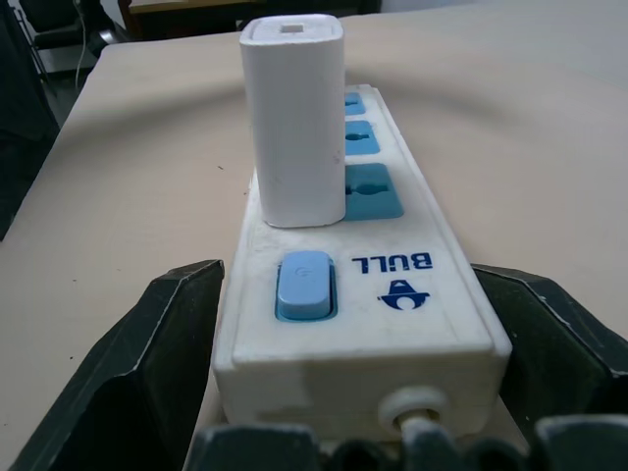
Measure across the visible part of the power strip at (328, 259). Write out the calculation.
Physical size ≈ 5.6 cm
Endpoints: (239, 242), (480, 288)
Size in the image = √((480 − 239)² + (288 − 242)²) = 245 px
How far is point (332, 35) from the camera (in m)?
0.078
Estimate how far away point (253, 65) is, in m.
0.078
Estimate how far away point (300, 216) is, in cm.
9.9
